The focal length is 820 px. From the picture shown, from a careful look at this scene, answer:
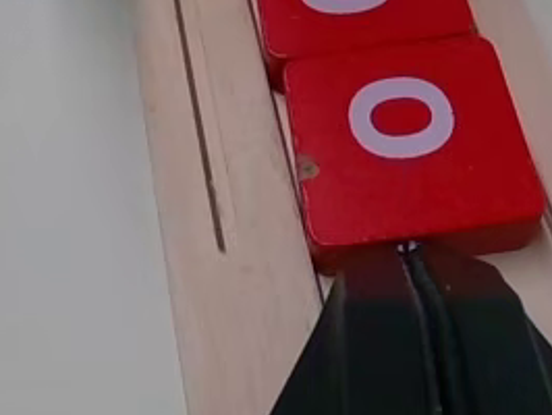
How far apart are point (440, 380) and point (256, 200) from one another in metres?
0.057

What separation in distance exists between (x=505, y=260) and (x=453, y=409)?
0.052 meters

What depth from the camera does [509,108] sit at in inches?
4.55

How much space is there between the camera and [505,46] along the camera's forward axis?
0.423 ft

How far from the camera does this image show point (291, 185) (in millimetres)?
119

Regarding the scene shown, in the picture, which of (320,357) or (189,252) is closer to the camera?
(320,357)

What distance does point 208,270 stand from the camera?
0.377 ft

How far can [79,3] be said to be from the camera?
0.495 feet

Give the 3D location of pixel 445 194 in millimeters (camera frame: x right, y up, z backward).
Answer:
(23, 2, -110)

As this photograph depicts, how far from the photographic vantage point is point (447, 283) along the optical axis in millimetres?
79

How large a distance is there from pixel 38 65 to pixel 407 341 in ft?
0.320

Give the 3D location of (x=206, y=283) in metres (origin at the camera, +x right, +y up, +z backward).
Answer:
(-0.009, -0.010, -0.114)

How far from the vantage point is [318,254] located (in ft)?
0.360

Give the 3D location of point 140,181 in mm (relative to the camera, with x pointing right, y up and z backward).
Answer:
(-21, 4, -131)

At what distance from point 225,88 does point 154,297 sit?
0.113 ft

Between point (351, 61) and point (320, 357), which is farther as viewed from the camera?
point (351, 61)

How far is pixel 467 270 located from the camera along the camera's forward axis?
3.33 inches

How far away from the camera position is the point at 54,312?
12.2cm

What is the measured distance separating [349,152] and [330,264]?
0.016m

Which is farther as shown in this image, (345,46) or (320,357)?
(345,46)

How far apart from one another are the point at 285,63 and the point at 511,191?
40 mm
